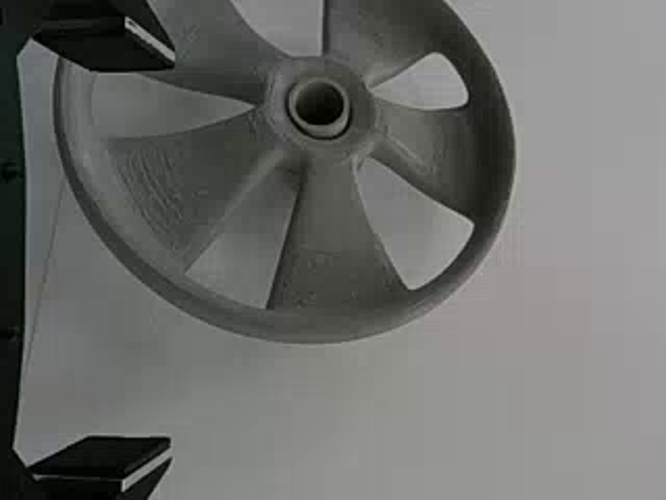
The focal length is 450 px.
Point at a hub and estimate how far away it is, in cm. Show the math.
Location: (317, 103)
Edge pixels: (290, 108), (348, 108)
Apparent size = 348 - 290 = 58 px
Physical size: about 3.6 cm
Distance from the camera = focal length * physical size / apparent size = 450 * 3.6 / 58 = 27.9 cm
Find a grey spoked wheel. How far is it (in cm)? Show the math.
Location: (161, 186)
Edge pixels: (67, 171), (513, 171)
Apparent size = 513 - 67 = 446 px
Physical size: about 26.5 cm
Distance from the camera = focal length * physical size / apparent size = 450 * 26.5 / 446 = 26.7 cm
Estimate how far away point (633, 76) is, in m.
0.479
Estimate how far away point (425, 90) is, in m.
0.426
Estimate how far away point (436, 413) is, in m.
0.357
